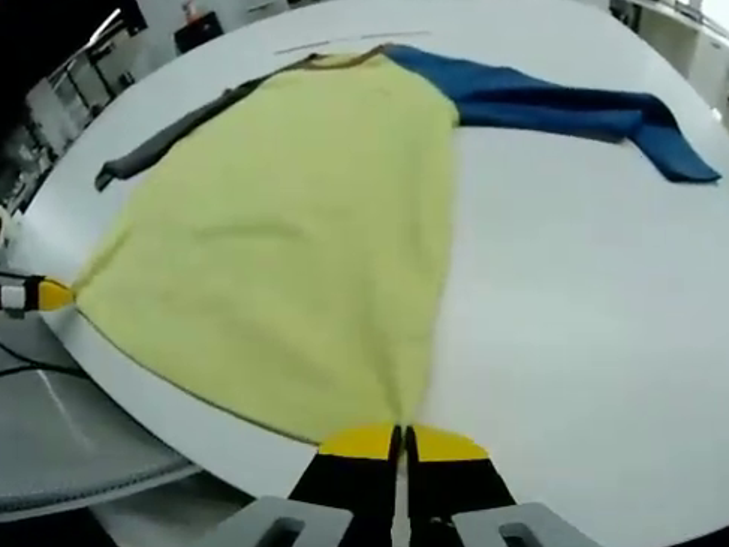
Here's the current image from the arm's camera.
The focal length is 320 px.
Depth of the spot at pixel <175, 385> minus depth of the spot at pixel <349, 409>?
3.1cm

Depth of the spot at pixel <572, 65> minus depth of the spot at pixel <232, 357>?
10.5cm

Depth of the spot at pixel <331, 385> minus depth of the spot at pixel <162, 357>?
-3.4cm

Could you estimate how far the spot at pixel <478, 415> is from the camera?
11.7cm

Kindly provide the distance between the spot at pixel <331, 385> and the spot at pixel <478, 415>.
6.6cm

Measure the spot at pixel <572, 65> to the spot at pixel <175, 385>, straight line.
49.7cm

